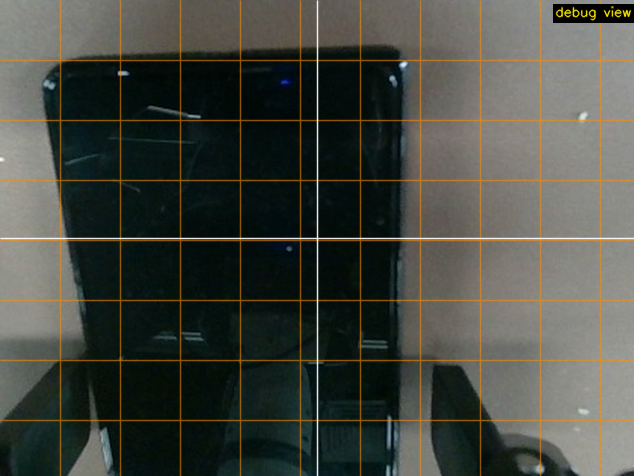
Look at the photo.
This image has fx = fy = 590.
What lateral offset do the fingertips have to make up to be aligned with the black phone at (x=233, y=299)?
left: 0.5 centimeters

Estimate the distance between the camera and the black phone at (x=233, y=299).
~12.4 centimeters

